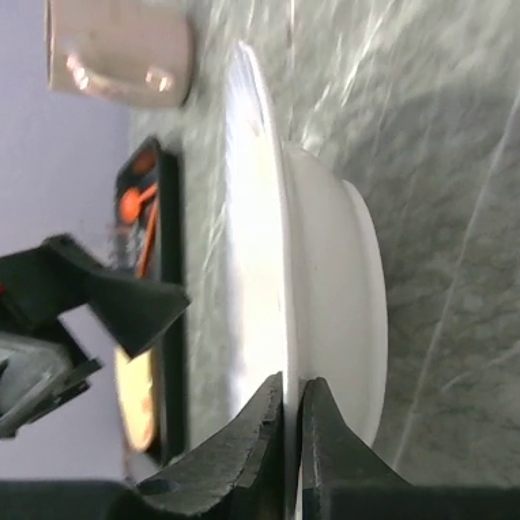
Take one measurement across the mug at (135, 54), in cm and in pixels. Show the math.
Real size ≈ 11.8 cm
Edges: (46, 54), (192, 54)
Apparent size = 192 - 46 = 146 px
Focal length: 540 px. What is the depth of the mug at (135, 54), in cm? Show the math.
Distance from the camera = focal length × real size / apparent size = 540 × 11.8 / 146 = 43.6 cm
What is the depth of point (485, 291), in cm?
19.4
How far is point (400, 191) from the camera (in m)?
0.234
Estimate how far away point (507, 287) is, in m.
0.185
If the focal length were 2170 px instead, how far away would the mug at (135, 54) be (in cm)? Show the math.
Distance from the camera = focal length × real size / apparent size = 2170 × 11.8 / 146 = 175.4 cm
